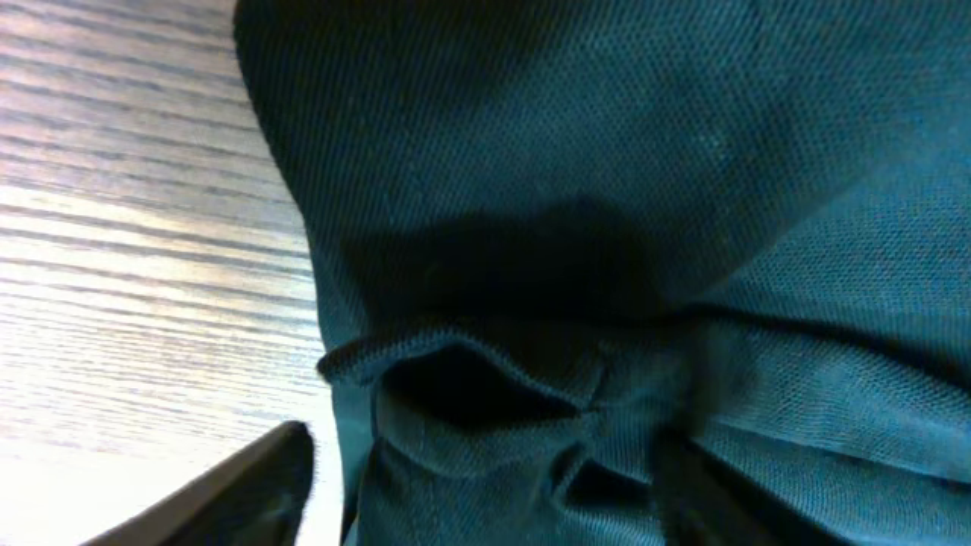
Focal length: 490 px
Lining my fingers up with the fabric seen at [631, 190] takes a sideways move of 0.025 m right.
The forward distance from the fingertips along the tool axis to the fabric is 0.011 m.
